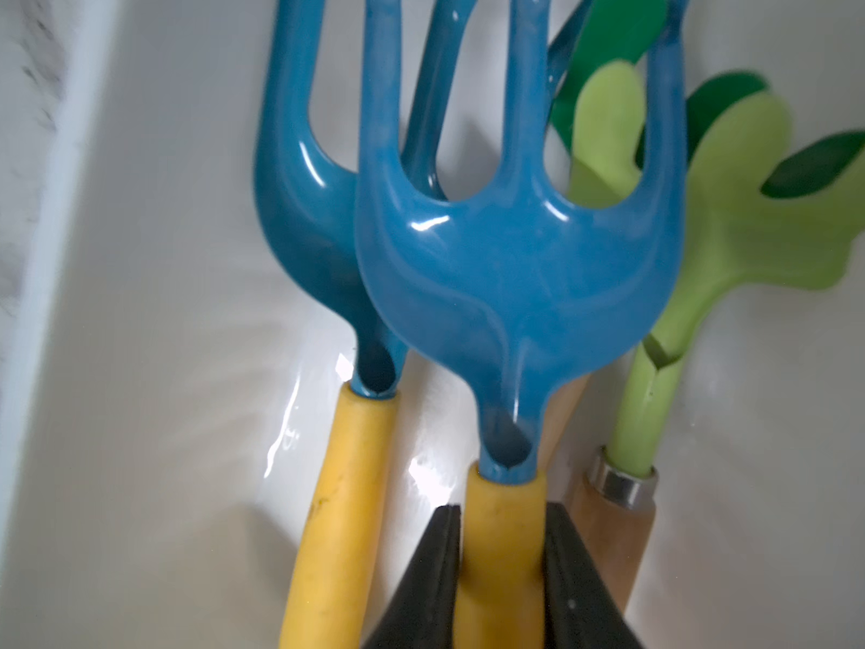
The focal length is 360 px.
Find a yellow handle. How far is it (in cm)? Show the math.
Location: (330, 587)
Edges: (308, 515), (379, 529)
Size in pixels = sqrt((379 - 308)**2 + (529 - 515)**2) = 72 px
Physical size ~ 2.0 cm
Distance from the camera = focal length * physical size / size in pixels = 360 * 2.0 / 72 = 10.0 cm
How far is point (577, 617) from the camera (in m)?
0.061
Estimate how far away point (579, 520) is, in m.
0.111
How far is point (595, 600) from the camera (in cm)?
6.4
